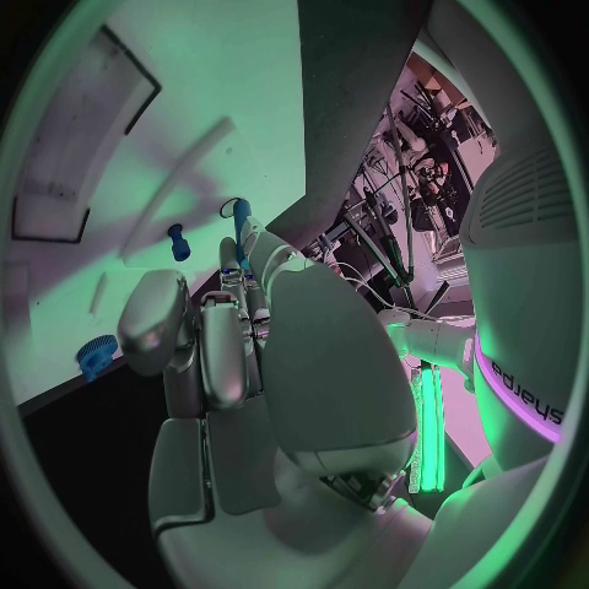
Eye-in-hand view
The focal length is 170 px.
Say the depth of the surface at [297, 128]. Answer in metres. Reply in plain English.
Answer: The distance from the camera to the surface at [297, 128] is 0.108 m.
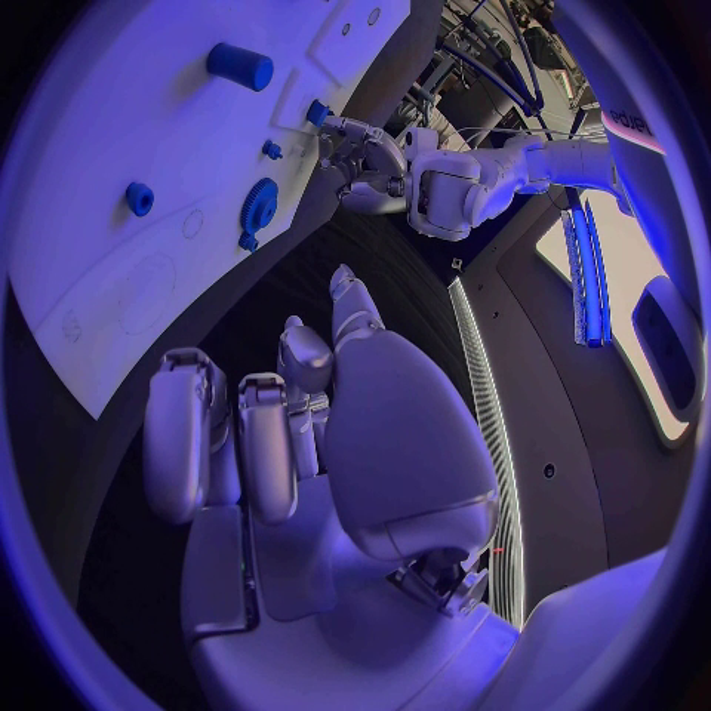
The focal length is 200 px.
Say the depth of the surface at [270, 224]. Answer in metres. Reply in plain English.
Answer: The distance from the camera to the surface at [270, 224] is 0.283 m.
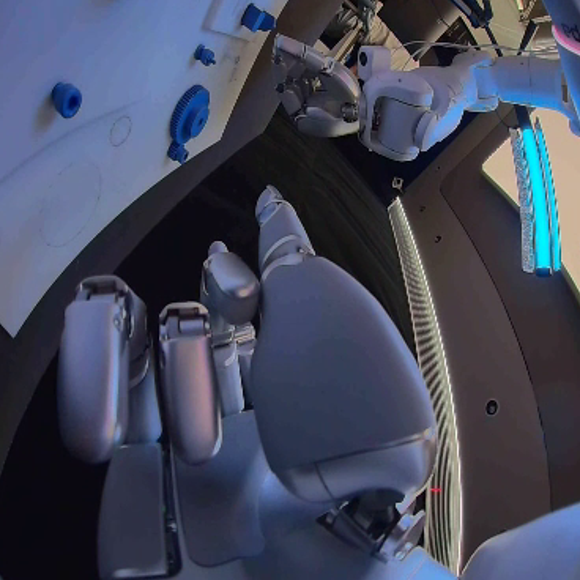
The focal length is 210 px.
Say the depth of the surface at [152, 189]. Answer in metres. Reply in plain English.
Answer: The distance from the camera to the surface at [152, 189] is 0.243 m.
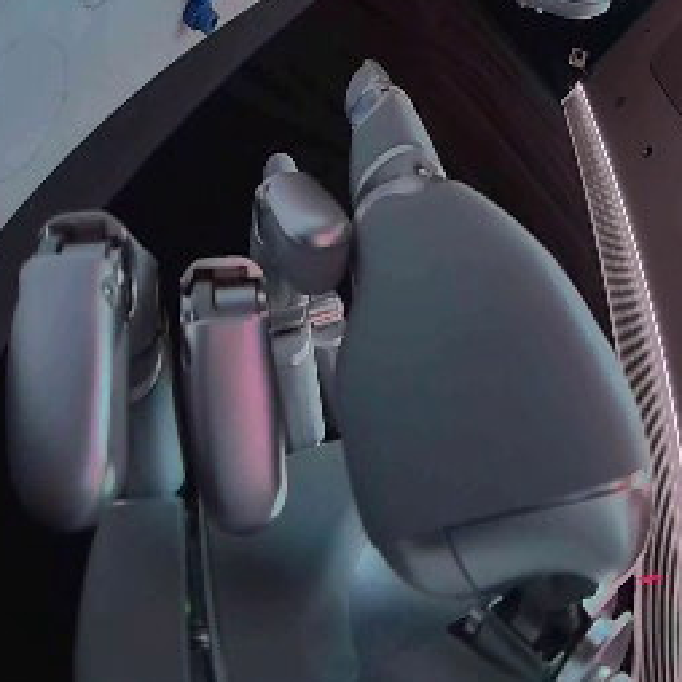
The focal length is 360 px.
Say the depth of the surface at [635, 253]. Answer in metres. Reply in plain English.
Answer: The distance from the camera to the surface at [635, 253] is 1.713 m.
